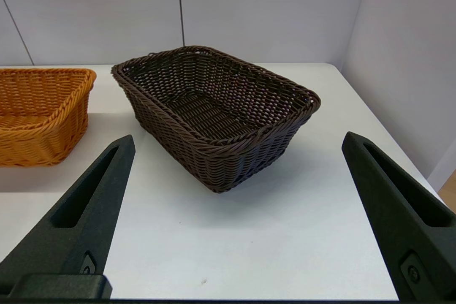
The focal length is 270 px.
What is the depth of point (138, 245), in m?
0.304
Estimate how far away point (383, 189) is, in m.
0.093
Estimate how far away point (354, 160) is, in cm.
11.4
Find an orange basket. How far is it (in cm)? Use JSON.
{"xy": [13, 109], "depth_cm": 51.3}
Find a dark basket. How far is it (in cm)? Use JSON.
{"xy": [204, 156], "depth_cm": 31.4}
